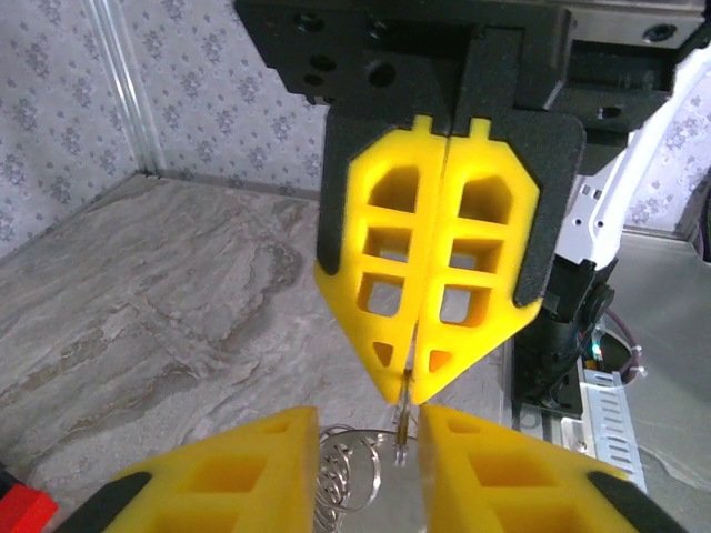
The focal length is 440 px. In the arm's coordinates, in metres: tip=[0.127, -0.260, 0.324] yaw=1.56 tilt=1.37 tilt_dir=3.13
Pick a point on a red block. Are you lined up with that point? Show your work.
Red block: pixel (28, 508)
Going straight down, the gripper lands: below the picture
Error right in the picture ≈ -0.270 m
Error up in the picture ≈ 0.103 m
Picture right, in the arm's axes = (cos(yaw), sin(yaw)) = (cos(1.56), sin(1.56)) = (0.011, 1.000)
Picture up, in the arm's axes = (-sin(yaw), cos(yaw)) = (-1.000, 0.011)
Move = error right * picture right + error up * picture up = -0.270 * (0.011, 1.000) + 0.103 * (-1.000, 0.011) = (-0.106, -0.269) m
Goal = tip + move = (0.127, -0.260) + (-0.106, -0.269) = (0.021, -0.529) m
Length of the move = sqrt((-0.106)^2 + (-0.269)^2) = 0.289 m
Lined up (within 0.02 m)? 0.289 >= 0.02, so no
